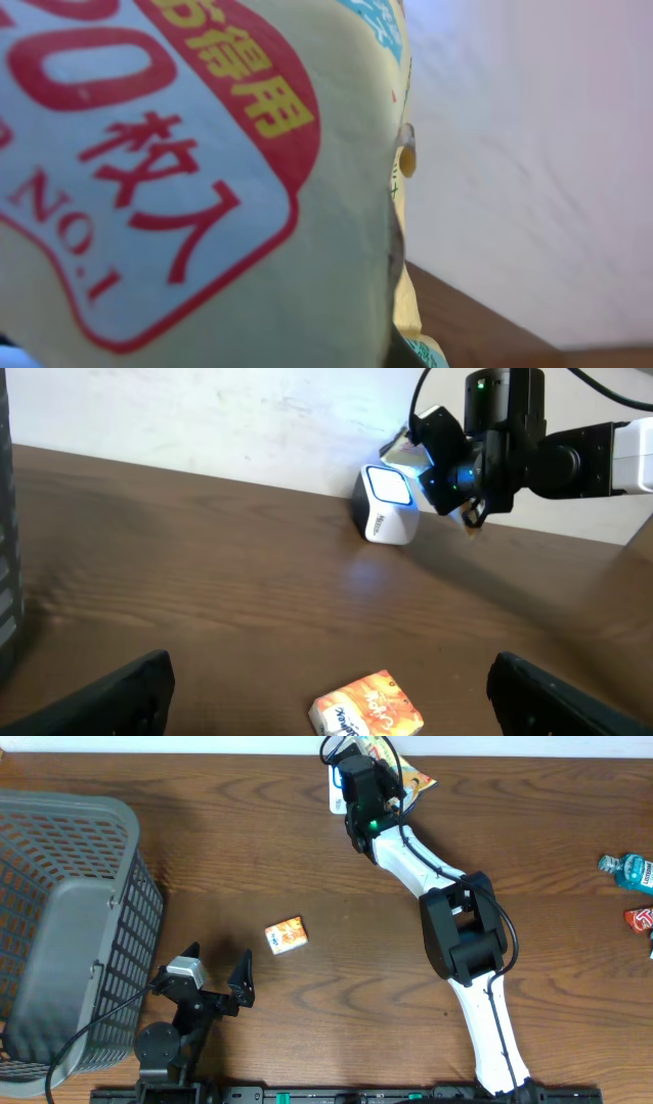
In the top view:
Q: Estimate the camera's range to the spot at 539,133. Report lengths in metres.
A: approx. 0.297 metres
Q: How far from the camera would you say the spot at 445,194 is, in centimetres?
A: approx. 35.1 centimetres
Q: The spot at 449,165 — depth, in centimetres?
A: approx. 33.3 centimetres
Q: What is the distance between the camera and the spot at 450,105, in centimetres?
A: approx. 30.4 centimetres
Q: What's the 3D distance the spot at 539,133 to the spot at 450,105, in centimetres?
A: approx. 8.3 centimetres
